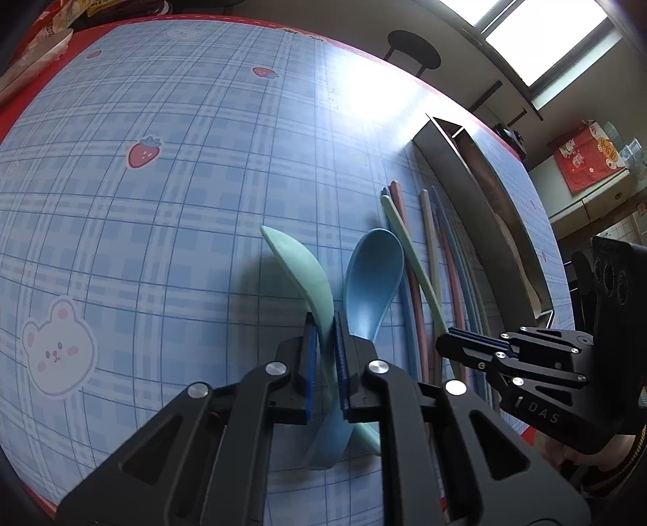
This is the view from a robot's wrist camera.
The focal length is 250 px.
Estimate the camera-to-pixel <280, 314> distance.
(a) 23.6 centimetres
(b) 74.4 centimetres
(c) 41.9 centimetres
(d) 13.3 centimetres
d
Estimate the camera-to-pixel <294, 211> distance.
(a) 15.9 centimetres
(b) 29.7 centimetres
a
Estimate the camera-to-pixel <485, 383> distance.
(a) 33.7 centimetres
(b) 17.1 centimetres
b
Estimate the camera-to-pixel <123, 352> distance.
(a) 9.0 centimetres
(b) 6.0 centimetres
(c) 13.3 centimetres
a
